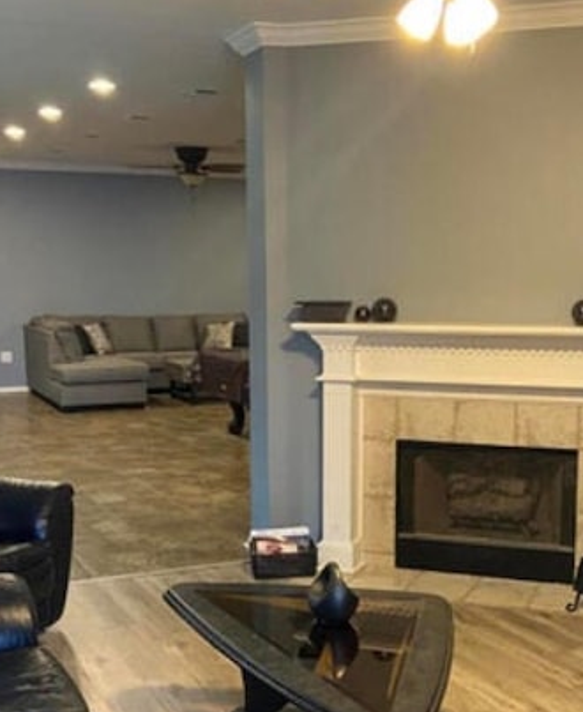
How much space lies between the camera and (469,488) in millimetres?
4904

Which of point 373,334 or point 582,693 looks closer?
point 582,693

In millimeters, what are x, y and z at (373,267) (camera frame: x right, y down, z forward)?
(385, -409, 4895)

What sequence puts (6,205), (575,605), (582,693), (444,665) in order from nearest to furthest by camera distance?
(444,665), (582,693), (575,605), (6,205)

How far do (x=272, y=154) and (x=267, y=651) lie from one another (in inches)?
108

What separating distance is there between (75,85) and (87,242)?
5407 mm

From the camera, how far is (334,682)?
2577 millimetres

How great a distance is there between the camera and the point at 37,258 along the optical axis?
1161 cm

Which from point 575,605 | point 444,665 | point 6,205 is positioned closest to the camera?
point 444,665

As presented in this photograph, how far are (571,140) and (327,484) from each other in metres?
1.90

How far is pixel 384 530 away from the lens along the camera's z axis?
16.3 feet

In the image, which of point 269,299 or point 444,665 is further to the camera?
point 269,299

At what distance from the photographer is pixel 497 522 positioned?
4.87 m

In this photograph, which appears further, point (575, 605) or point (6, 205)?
point (6, 205)

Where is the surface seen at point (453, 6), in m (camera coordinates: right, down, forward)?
(0.43, -0.92, 2.80)

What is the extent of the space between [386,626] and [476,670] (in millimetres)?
840

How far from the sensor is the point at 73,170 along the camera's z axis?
460 inches

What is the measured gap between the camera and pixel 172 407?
33.9 ft

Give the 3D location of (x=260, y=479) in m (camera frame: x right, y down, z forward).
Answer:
(-0.15, 0.61, 5.12)

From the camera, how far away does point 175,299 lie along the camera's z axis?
40.3 ft

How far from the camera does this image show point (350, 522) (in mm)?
4909

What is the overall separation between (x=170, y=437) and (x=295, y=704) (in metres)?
6.20

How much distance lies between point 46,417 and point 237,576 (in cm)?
527
